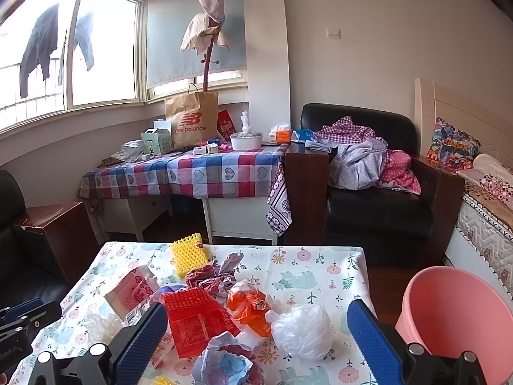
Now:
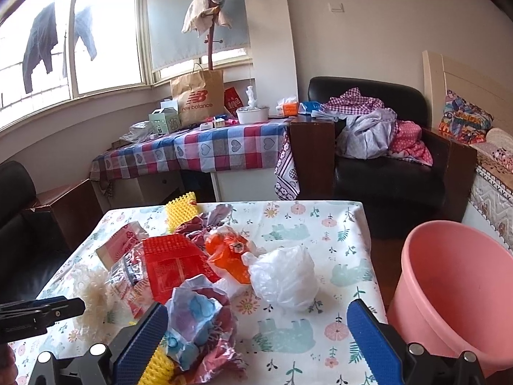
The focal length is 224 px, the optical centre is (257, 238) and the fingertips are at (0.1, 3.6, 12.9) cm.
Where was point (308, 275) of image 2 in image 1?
[326, 331]
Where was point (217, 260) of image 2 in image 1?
[243, 318]
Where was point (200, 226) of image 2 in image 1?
[212, 273]
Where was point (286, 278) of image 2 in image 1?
[308, 335]
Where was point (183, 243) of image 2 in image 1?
[204, 298]
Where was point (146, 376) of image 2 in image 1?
out of view
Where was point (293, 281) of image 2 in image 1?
[314, 338]
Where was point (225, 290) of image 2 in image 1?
[248, 344]
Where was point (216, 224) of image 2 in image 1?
[228, 273]
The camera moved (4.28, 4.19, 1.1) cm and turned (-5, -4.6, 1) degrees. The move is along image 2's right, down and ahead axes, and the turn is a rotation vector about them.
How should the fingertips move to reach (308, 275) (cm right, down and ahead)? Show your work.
Match in image 1: (326, 331)
Lens distortion: too large to triangulate
Estimated depth ≈ 19.6 cm
Right of the camera = (x - centre x) × depth / focal length = (308 - 257) × 19.6 / 224 = 4.5 cm
Down from the camera = (y - centre y) × depth / focal length = (275 - 238) × 19.6 / 224 = 3.2 cm
From the fingertips = (right, down, depth) - fingertips = (4.5, 3.2, 19.6) - (0.1, 3.6, 12.9) = (4.4, -0.4, 6.7) cm
Between the fingers? no
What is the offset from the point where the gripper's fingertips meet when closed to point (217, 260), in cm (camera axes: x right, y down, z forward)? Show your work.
Match in image 1: (243, 318)
Lens distortion: small
Corrected for the turn = (243, 318) rotated by (5, 4.6, -1) degrees = (262, 297)
Parallax in x = 262 - 217 = 45 px
Pixels from centre = 262 - 257 = 5 px
Depth = (focal length × move right - pixels from centre × move ahead) / parallax = (224 × 4.28 - 5 × 1.1) / 45 = (958.72 - 5.5) / 45 = 953.22 / 45 = 21.2 cm
Right of the camera = (x - centre x) × depth / focal length = (217 - 257) × 21.2 / 224 = -3.8 cm
Down from the camera = (y - centre y) × depth / focal length = (260 - 238) × 21.2 / 224 = 2.1 cm
From the fingertips = (right, down, depth) - fingertips = (-3.8, 2.1, 21.2) - (0.1, 3.6, 12.9) = (-3.9, -1.5, 8.3) cm
Between the fingers? no
